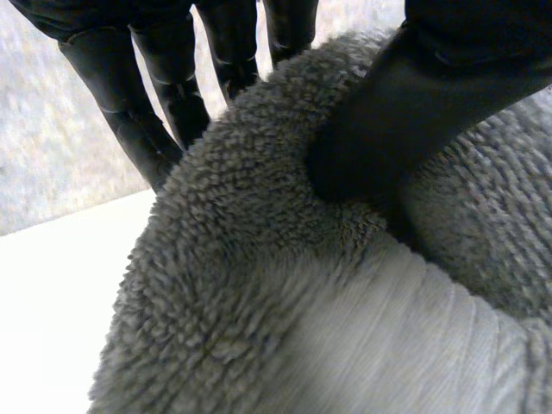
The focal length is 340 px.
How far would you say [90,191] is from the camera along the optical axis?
1.944ft

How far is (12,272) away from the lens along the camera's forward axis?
1.410 feet

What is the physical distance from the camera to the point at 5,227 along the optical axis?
53.1cm

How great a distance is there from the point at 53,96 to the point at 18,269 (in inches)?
10.94

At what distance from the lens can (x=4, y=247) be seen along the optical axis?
494mm

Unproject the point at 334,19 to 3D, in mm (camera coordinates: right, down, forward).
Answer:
(144, -478, 843)

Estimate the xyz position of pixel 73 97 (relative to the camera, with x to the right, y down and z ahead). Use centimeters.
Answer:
(-33.3, -18.4, 55.1)

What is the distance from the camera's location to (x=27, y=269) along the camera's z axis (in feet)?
1.421

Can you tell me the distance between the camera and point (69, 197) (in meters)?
0.576

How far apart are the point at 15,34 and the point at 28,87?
2.89 inches

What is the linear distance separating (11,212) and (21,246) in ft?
0.255

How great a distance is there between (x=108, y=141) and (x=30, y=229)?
0.622ft

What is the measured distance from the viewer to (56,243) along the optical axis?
48.7 cm

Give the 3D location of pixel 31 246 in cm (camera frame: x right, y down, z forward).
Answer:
(-35.8, 5.3, 48.9)

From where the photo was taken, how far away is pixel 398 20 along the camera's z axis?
989 millimetres

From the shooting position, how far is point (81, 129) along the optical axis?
1.858 feet
